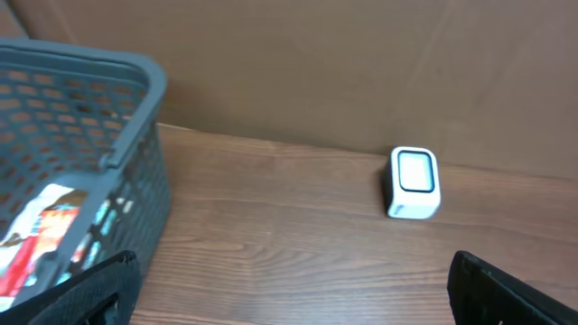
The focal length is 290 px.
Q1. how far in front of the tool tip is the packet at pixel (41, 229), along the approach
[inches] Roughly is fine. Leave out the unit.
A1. 8

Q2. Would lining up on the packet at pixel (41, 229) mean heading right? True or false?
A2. false

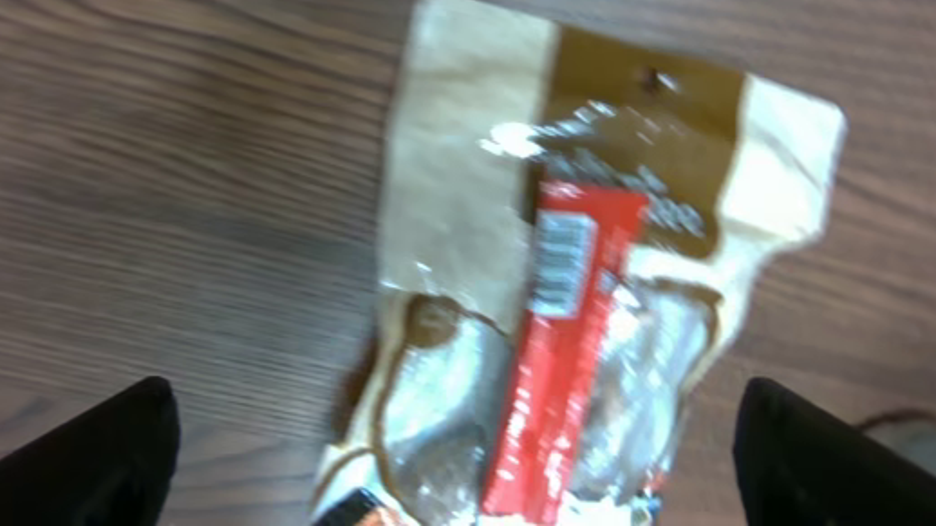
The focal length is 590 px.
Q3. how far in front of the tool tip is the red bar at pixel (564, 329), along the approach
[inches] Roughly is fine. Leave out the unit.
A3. 3

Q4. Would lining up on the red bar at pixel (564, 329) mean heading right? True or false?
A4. true

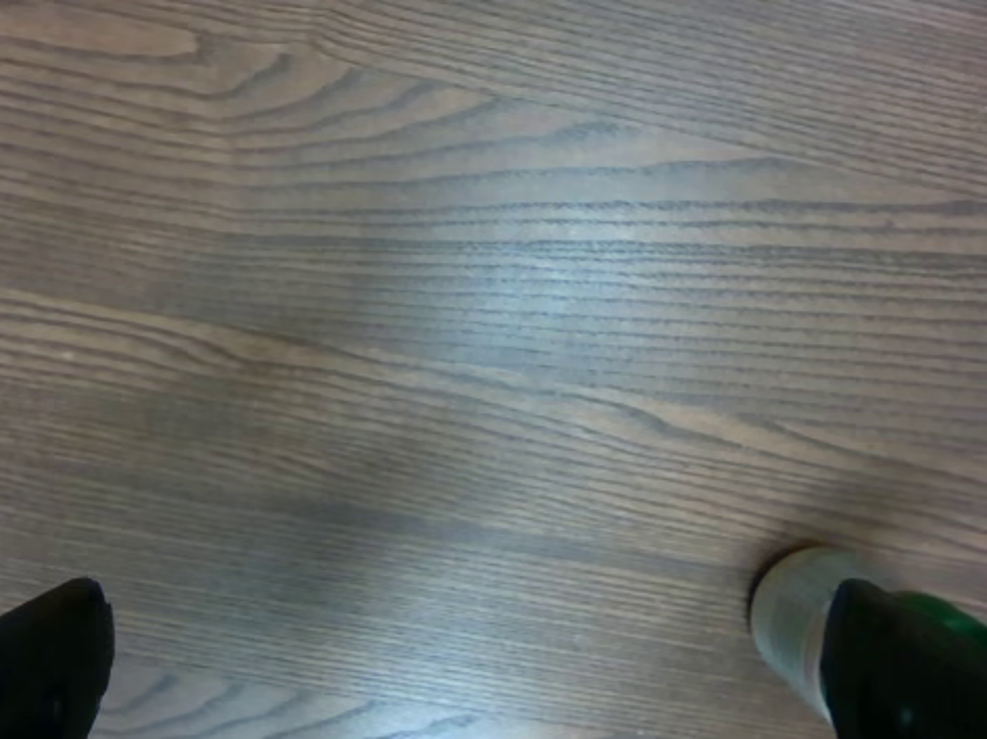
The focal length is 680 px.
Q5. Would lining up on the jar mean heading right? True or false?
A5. true

